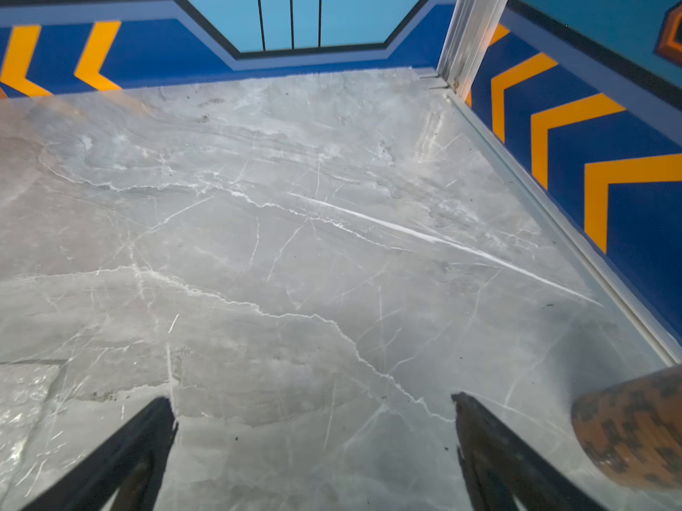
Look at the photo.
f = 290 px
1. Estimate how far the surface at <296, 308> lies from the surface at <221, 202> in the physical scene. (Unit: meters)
0.110
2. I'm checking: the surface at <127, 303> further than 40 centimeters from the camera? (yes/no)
no
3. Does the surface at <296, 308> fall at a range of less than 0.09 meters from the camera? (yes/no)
no
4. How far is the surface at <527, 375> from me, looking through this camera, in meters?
0.176
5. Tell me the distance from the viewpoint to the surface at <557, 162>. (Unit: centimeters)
32.9
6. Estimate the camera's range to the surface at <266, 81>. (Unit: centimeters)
34.0
